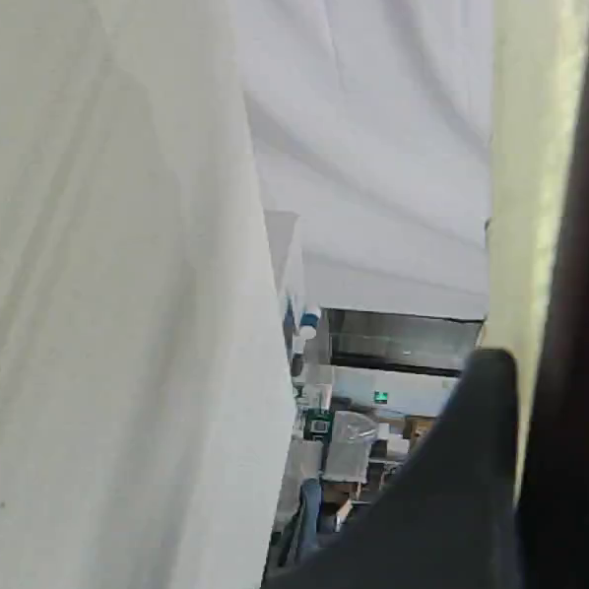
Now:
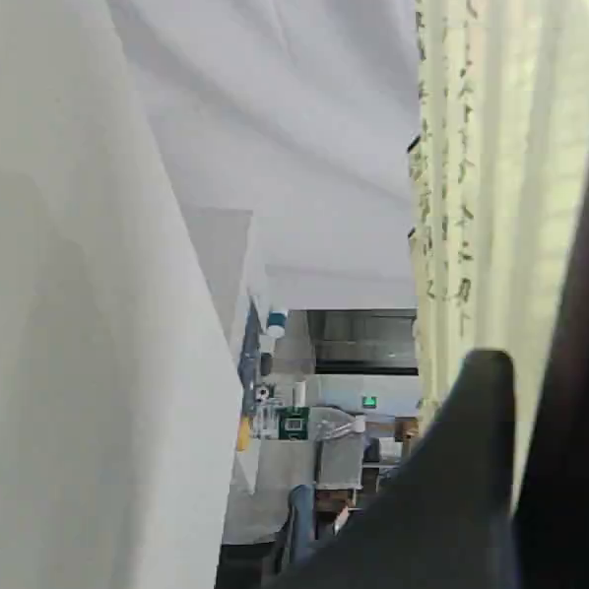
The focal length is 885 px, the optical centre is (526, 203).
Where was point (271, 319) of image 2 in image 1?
[304, 320]
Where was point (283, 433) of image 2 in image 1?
[308, 435]
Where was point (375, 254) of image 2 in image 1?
[411, 264]
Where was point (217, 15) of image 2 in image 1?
[284, 26]
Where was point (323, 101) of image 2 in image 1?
[376, 115]
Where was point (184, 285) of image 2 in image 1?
[262, 312]
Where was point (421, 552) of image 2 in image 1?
on the gripper
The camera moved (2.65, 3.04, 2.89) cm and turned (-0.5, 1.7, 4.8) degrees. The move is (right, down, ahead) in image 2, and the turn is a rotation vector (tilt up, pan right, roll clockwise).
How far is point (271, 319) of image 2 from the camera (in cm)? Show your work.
Same point in image 1: (304, 320)
Lens distortion: small
With the camera's turn undone = (304, 320) rotated by (0.5, -1.7, -4.8) degrees = (287, 332)
Disparity in x = 287 - 271 = 16 px
Pixels from centre = 287 - 526 = -239 px
Depth = (focal length * move right - pixels from centre * move ahead) / disparity = (885 * 2.65 - (-239) * 2.89) / 16 = (2345.25 - (-690.71)) / 16 = 3035.96 / 16 = 189.7 cm
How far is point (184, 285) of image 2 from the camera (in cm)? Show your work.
Same point in image 1: (262, 312)
Lens distortion: small
With the camera's turn undone = (262, 312) rotated by (0.5, -1.7, -4.8) degrees = (243, 328)
Disparity in x = 243 - 184 = 59 px
Pixels from centre = 243 - 526 = -283 px
Depth = (focal length * move right - pixels from centre * move ahead) / disparity = (885 * 2.65 - (-283) * 2.89) / 59 = (2345.25 - (-817.87)) / 59 = 3163.12 / 59 = 53.6 cm
